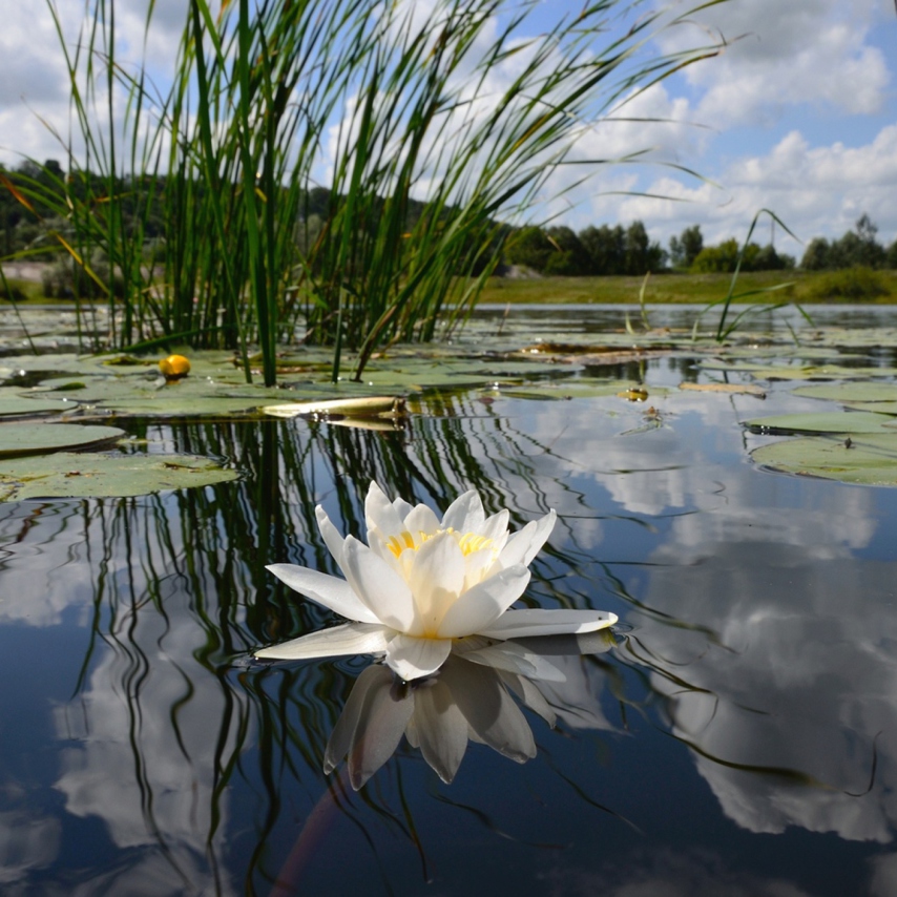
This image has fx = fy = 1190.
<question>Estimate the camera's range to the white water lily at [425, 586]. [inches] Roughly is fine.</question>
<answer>approx. 16 in</answer>
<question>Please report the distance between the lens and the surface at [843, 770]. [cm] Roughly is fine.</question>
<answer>approx. 40 cm</answer>
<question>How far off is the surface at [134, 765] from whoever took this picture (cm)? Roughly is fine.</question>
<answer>approx. 40 cm</answer>
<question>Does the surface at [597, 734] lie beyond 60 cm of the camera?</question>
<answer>no</answer>
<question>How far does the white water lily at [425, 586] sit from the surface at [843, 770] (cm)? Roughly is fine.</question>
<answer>approx. 16 cm</answer>
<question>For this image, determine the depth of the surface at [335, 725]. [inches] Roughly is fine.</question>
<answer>approx. 16 in</answer>
